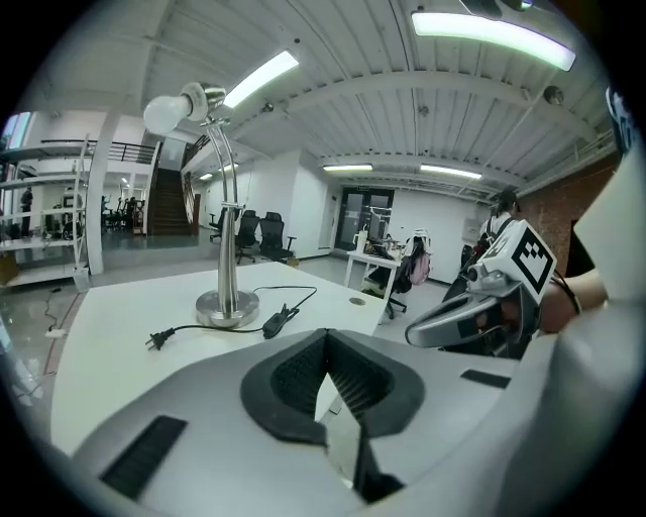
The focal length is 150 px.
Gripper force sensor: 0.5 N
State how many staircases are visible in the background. One staircase
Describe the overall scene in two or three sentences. A metal desk lamp with an exposed bulb stands on a white table in a large, bright room with a white corrugated ceiling. Office chairs, another desk and a staircase are in the background, and the black-tipped jaws of a gripper are in the foreground. On the right, a person is beside a second gripper device that carries a black-and-white square marker.
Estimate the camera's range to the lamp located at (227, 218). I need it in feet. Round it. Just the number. 1
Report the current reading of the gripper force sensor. The gripper force sensor reads 0.5 N.
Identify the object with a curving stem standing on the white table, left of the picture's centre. It is a silver metal desk lamp with a bare bulb.
